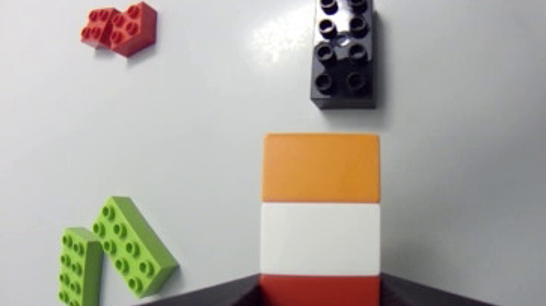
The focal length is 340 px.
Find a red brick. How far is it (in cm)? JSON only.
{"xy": [119, 26], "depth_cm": 20.6}
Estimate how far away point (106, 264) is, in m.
0.218
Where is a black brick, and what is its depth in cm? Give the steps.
Location: (344, 45)
Edges: (312, 51), (373, 51)
Size in pixels = 373 - 312 = 61 px
Actual size ≈ 3.0 cm
Depth = focal length · actual size / size in pixels = 340 · 3.0 / 61 = 16.7 cm
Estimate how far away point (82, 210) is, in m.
0.228
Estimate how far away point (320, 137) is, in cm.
9.0
